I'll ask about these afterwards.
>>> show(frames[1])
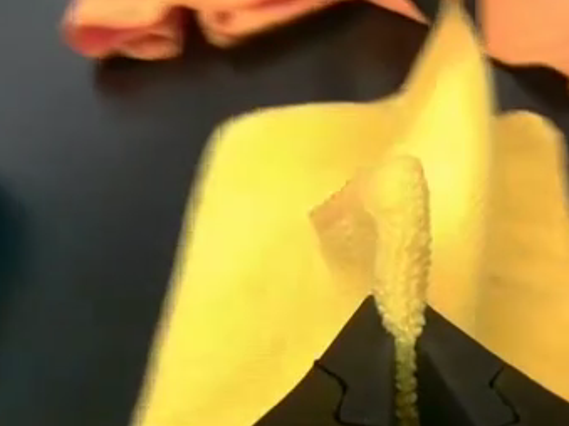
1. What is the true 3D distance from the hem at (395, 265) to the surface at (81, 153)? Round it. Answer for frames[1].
26 cm.
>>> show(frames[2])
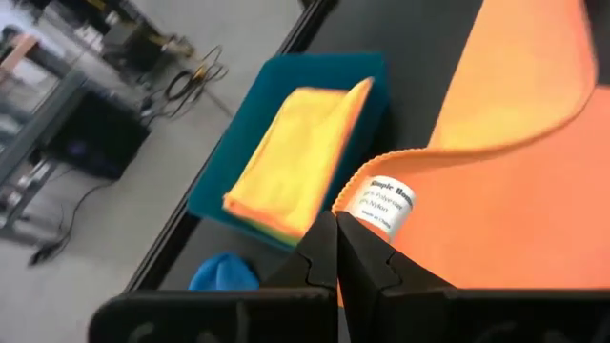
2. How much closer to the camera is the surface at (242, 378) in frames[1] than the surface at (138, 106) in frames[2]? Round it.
241 cm.
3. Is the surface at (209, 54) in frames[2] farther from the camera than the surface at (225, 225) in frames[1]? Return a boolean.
True
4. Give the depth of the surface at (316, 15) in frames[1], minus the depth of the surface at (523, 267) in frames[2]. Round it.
11 cm.
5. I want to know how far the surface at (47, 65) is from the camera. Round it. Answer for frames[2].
208 cm.
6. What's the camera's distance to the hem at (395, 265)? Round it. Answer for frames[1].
9 cm.
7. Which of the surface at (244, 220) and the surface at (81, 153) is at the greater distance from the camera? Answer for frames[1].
The surface at (81, 153).
